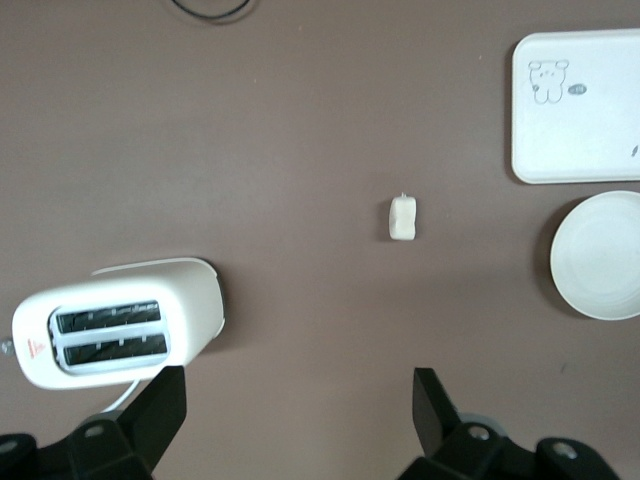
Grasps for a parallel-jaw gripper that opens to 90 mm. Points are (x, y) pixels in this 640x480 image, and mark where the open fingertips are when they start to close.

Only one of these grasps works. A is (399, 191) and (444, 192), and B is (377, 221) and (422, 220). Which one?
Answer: B

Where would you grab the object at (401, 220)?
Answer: [[383, 216], [417, 217]]

